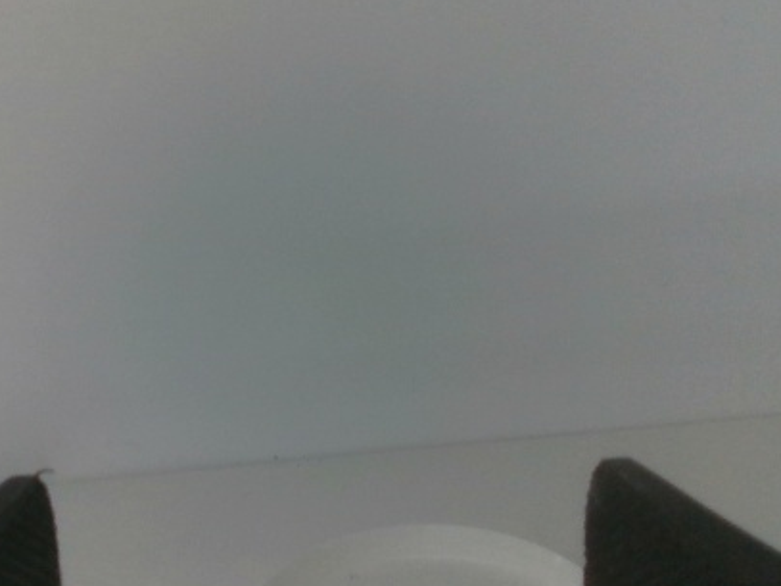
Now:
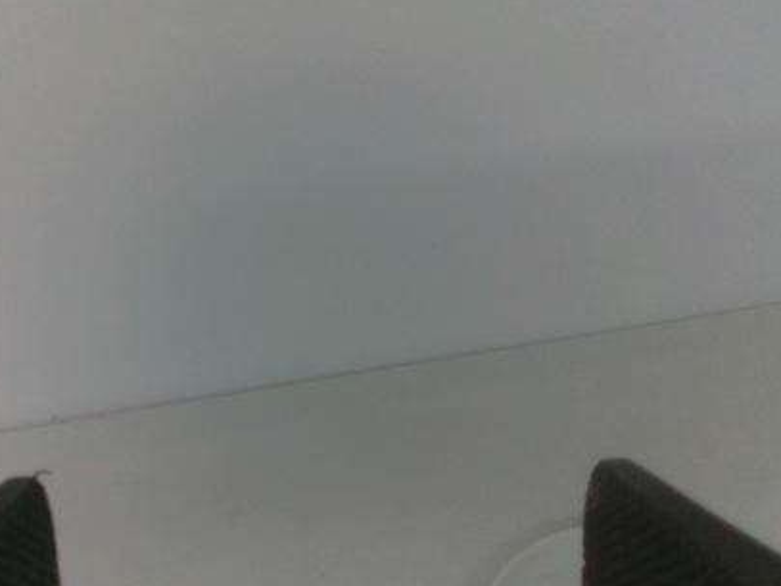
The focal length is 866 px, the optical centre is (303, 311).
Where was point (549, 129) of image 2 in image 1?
[773, 160]
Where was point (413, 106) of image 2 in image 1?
[629, 128]
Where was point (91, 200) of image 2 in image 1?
[321, 210]
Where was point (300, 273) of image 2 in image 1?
[515, 306]
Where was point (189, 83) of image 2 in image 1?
[417, 97]
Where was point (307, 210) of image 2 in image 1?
[524, 234]
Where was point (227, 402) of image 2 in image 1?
[436, 447]
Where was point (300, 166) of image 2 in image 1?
[517, 186]
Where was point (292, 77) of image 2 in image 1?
[511, 94]
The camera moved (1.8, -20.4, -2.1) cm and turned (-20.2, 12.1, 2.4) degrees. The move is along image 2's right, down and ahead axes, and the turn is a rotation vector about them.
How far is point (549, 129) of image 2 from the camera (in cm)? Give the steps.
Same point in image 1: (773, 160)
Lens distortion: small
With the camera's turn undone = (773, 160) rotated by (20.2, -12.1, -2.4) degrees = (588, -178)
Parallax in y = -178 - 129 = -307 px
Pixels from centre = -178 - 311 = -489 px
Depth = (focal length * move down - pixels from centre * move ahead) / parallax = (866 * (-20.4) - (-489) * (-2.1)) / (-307) = (-17666.4 - 1026.9) / (-307) = -18693.3 / (-307) = 60.9 cm
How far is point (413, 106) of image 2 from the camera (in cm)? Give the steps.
Same point in image 1: (629, 128)
Lens distortion: small
With the camera's turn undone = (629, 128) rotated by (20.2, -12.1, -2.4) degrees = (449, -223)
Parallax in y = -223 - 106 = -329 px
Pixels from centre = -223 - 311 = -534 px
Depth = (focal length * move down - pixels from centre * move ahead) / parallax = (866 * (-20.4) - (-534) * (-2.1)) / (-329) = (-17666.4 - 1121.4) / (-329) = -18787.8 / (-329) = 57.1 cm
